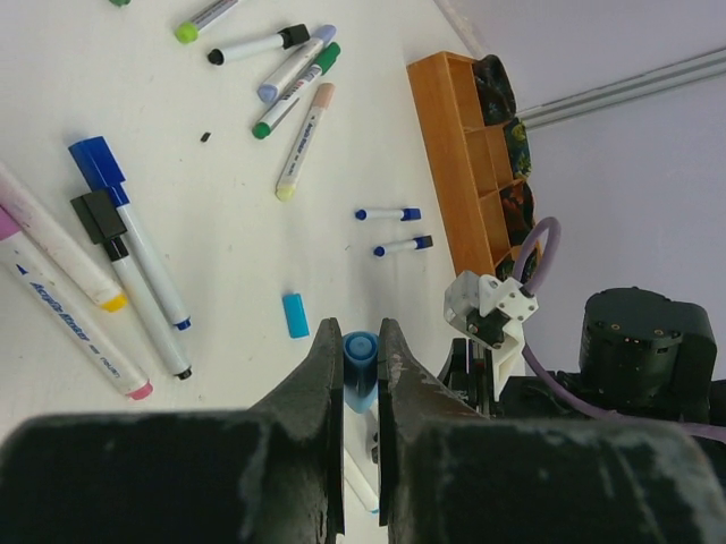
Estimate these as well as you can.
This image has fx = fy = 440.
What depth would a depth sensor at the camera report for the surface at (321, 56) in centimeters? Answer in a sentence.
That's 36.6 centimeters.

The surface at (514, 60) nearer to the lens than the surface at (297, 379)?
No.

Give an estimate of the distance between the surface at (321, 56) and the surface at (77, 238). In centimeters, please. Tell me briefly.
About 25.0 centimeters.

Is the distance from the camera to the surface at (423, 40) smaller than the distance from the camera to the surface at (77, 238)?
No.

